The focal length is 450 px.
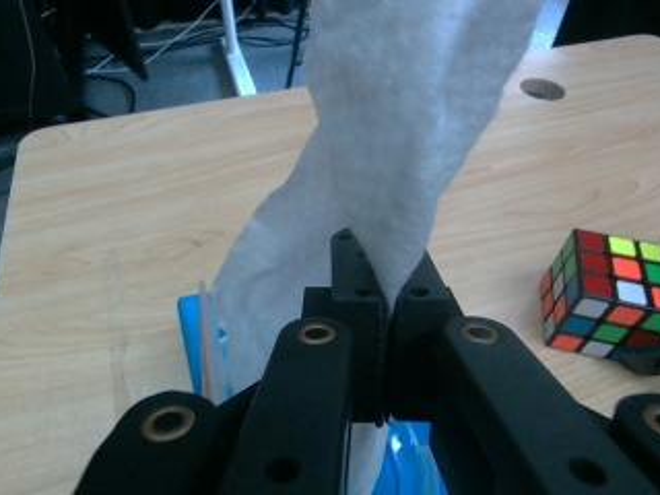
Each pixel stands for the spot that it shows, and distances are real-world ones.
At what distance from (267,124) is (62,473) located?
1.105ft

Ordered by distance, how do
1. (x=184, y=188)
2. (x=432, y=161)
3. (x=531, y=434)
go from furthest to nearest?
(x=184, y=188) > (x=432, y=161) > (x=531, y=434)

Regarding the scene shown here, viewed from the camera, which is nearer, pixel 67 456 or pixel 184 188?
pixel 67 456

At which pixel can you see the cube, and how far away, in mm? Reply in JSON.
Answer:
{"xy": [615, 295], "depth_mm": 248}

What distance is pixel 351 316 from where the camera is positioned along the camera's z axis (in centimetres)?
8.0

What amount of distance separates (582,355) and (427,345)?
257 millimetres

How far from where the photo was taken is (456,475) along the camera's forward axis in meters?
0.072

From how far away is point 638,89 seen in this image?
0.515 m

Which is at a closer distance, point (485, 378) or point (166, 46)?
point (485, 378)

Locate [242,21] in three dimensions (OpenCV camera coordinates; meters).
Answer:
(-0.372, -0.959, 1.884)

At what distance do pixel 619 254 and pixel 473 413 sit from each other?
26.1cm

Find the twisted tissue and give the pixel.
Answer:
(399, 133)

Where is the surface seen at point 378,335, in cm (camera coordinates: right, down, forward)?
(0.9, 1.6, 8.2)

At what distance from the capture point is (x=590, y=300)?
249 mm

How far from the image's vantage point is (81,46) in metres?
1.571

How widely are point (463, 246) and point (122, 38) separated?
1372mm

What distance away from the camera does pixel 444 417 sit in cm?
7.7

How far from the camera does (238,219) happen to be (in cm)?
36.2

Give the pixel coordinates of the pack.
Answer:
(194,345)

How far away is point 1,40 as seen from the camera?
117.1 centimetres
